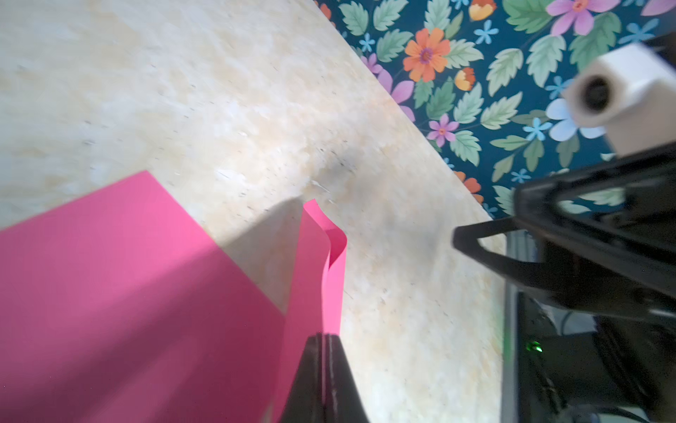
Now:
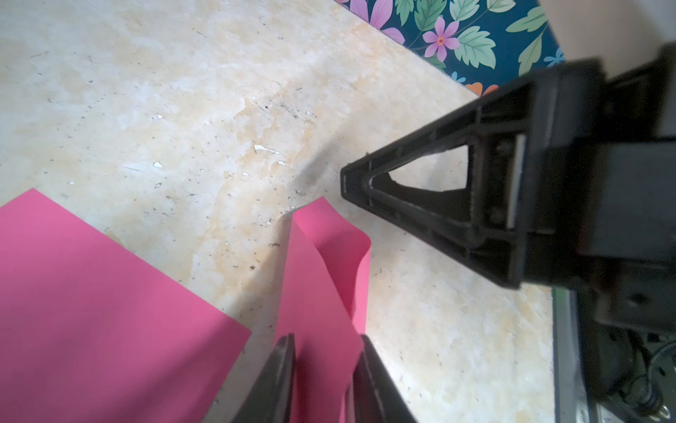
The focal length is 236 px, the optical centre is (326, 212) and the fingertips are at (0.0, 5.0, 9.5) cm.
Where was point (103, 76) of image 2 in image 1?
[203, 84]
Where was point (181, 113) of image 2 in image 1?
[260, 136]
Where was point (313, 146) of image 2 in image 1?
[353, 193]
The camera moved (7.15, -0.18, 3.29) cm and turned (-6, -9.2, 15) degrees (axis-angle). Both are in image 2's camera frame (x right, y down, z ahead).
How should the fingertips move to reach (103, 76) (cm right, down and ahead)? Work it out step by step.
Match in image 1: (203, 84)
Lens distortion: small
Corrected for the turn = (203, 84) rotated by (6, 9.2, -15) degrees = (212, 94)
Parallax in x = 212 − 103 = 109 px
Pixels from centre = 212 − 326 = -114 px
Depth = (focal length × move right − pixels from centre × move ahead) / parallax = (236 × 7.15 − (-114) × 3.29) / 109 = (1687.4 − (-375.06)) / 109 = 2062.46 / 109 = 18.9 cm
Right of the camera ≈ -17.9 cm
Down from the camera ≈ -10.3 cm
From the fingertips = (right, down, depth) − fingertips = (-17.9, -10.3, 18.9) − (0.0, 5.0, 9.5) = (-17.9, -15.3, 9.4) cm
Would closing now pinch that exact spot? no
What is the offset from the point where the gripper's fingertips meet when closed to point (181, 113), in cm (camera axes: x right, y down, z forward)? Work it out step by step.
Match in image 1: (260, 136)
Lens distortion: small
Corrected for the turn = (260, 136) rotated by (6, 9.2, -15) degrees = (277, 127)
Parallax in x = 277 − 181 = 96 px
Pixels from centre = 277 − 326 = -49 px
Depth = (focal length × move right − pixels from centre × move ahead) / parallax = (236 × 7.15 − (-49) × 3.29) / 96 = (1687.4 − (-161.21)) / 96 = 1848.61 / 96 = 19.3 cm
Right of the camera ≈ -11.8 cm
Down from the camera ≈ -7.6 cm
From the fingertips = (right, down, depth) − fingertips = (-11.8, -7.6, 19.3) − (0.0, 5.0, 9.5) = (-11.8, -12.6, 9.8) cm
Would closing now pinch that exact spot? no
